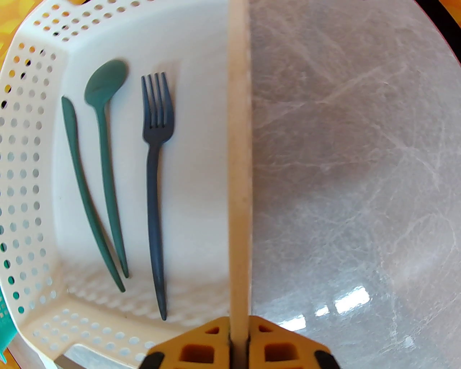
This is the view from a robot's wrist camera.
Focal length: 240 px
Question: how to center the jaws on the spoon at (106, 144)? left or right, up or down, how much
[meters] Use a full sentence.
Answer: Lining the jaws up with the spoon at (106, 144) requires a translation of 0.10 metres left and 0.05 metres up.

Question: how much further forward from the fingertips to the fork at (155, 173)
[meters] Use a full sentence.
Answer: Looking down the gripper's axis, the fingertips are behind the fork at (155, 173) by 0.09 metres.

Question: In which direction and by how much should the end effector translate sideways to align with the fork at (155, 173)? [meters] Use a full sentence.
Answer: The side-to-side move that centers the gripper on the fork at (155, 173) is 0.05 metres left.

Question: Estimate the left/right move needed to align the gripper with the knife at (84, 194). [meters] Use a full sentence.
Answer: The lateral shift required before the jaws line up with the knife at (84, 194) is 0.13 metres left.

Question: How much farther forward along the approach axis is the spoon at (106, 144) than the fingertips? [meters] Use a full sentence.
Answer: Moving straight along its axis, the tool tip reaches the level of the spoon at (106, 144) after 0.11 metres.

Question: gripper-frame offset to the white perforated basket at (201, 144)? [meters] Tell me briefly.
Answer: It's 0.02 metres left, 0.05 metres up and 0.09 metres forward.

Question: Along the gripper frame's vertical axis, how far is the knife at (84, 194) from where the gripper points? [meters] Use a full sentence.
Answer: The up/down offset of the knife at (84, 194) from the tool axis, in the end effector's frame, is 0.01 metres up.

